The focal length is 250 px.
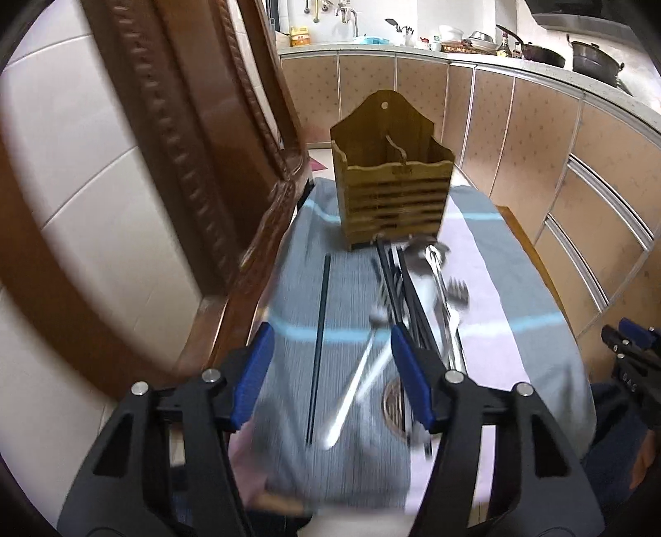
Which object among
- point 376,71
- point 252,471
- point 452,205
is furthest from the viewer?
point 376,71

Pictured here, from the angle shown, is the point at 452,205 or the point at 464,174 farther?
the point at 464,174

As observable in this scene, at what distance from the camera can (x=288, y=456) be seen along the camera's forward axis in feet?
0.496

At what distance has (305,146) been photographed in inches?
14.69

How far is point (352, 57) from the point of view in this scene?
1227 mm

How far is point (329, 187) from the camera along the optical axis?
0.430m

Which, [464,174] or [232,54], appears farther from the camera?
[464,174]

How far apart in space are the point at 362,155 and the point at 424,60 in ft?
5.163

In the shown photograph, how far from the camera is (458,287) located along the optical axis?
0.269m

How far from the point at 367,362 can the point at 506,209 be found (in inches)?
16.04

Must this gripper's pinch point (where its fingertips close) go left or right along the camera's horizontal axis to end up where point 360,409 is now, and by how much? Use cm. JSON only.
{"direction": "right", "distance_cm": 2.5}

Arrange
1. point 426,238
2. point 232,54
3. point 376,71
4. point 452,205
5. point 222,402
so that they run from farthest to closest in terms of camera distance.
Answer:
point 376,71 > point 452,205 > point 426,238 > point 232,54 > point 222,402

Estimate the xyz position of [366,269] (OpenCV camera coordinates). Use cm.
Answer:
(4.3, 0.8, 31.2)

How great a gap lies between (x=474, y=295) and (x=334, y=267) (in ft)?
0.577

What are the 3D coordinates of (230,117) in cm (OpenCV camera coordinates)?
(-9.0, -12.8, 18.6)

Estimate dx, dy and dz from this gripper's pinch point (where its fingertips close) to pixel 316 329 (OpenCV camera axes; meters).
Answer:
(-0.015, 0.034, 0.126)

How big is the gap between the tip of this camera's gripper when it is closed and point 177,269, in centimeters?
11.2

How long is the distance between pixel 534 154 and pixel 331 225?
86.2 cm

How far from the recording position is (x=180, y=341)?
146 mm

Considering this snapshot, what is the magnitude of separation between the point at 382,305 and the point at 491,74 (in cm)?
126.3

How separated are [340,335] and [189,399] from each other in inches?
7.83

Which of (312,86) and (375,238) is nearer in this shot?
(375,238)

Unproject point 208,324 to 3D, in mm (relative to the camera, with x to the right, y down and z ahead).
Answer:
(-87, 44, 161)

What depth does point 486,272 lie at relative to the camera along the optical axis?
0.941 feet

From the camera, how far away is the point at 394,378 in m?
0.211

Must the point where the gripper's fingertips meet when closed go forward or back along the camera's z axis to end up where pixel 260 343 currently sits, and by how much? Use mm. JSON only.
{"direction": "back", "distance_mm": 31}

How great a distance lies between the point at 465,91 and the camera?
3.510 ft
